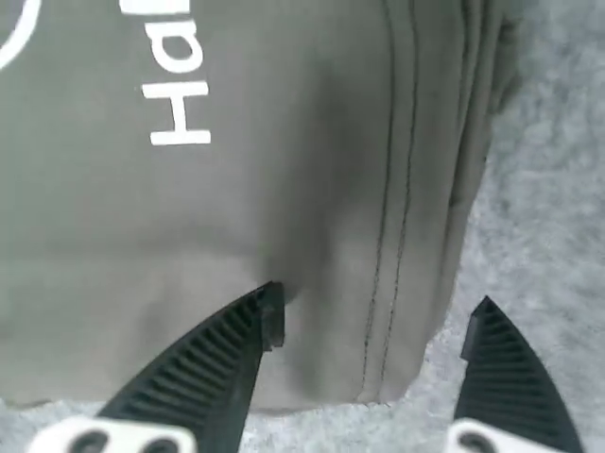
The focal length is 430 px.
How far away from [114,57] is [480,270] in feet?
0.438

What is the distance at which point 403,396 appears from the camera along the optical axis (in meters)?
0.175

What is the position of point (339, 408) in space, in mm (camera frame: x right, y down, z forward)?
(12, 76, 179)

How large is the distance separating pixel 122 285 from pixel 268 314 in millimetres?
55

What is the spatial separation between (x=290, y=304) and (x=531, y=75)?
0.102 meters

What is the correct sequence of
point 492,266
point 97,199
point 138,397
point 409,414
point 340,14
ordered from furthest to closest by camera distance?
point 409,414, point 492,266, point 97,199, point 340,14, point 138,397

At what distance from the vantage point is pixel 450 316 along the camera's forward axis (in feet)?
0.516

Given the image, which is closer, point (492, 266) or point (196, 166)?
point (196, 166)

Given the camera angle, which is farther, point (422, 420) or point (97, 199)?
point (422, 420)

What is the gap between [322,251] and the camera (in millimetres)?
135

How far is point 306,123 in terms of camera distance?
4.70 inches

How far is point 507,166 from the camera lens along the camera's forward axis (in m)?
0.137

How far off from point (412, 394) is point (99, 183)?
14.1 cm

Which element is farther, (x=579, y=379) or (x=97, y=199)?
(x=579, y=379)

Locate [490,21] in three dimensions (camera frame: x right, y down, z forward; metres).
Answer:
(0.047, -0.054, 0.112)

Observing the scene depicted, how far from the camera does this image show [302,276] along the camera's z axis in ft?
0.454

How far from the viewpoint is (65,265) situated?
0.449 ft

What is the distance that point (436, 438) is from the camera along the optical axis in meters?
0.184

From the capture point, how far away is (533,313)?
158 millimetres

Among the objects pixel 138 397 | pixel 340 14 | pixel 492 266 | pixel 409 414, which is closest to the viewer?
pixel 138 397

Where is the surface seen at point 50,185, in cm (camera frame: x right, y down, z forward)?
(-7.7, -1.2, 12.7)

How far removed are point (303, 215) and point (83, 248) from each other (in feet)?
0.231
